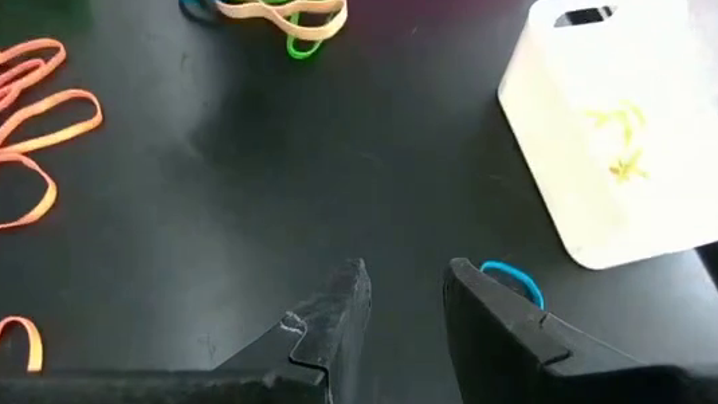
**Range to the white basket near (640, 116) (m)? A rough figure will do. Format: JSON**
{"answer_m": 0.36}

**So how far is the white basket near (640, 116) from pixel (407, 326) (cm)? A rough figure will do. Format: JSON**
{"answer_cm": 27}

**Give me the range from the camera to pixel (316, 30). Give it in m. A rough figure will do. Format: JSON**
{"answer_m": 0.36}

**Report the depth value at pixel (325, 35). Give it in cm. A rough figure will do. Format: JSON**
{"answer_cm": 37}

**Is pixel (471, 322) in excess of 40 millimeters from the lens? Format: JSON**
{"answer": true}

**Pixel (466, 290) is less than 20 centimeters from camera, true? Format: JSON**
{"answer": true}

